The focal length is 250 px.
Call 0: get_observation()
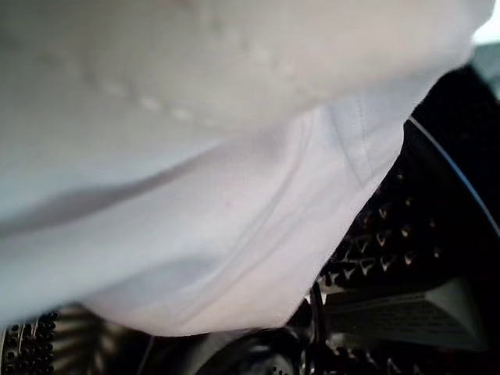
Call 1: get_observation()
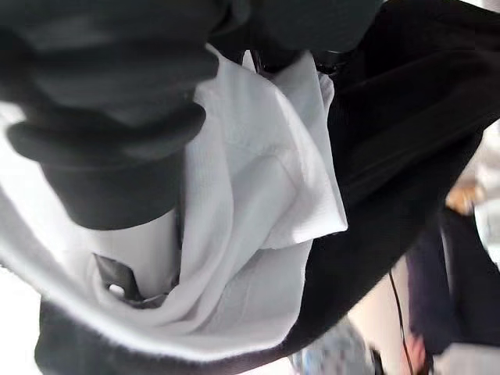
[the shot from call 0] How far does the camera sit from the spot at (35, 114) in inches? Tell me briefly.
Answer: The spot at (35, 114) appears at a camera distance of 2.8 inches.
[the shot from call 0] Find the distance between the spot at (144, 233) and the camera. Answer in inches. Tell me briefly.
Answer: The estimated depth of the spot at (144, 233) from the camera is 3.4 inches.
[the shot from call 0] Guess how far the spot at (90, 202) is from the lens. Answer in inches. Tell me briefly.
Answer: The range from the camera to the spot at (90, 202) is 3.1 inches.
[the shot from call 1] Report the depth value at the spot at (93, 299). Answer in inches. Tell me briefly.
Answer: Looking through the camera, the spot at (93, 299) is about 3.1 inches away.
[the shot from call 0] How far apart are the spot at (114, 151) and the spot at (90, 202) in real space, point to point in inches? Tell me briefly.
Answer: The Euclidean distance from the spot at (114, 151) to the spot at (90, 202) measures 0.7 inches.
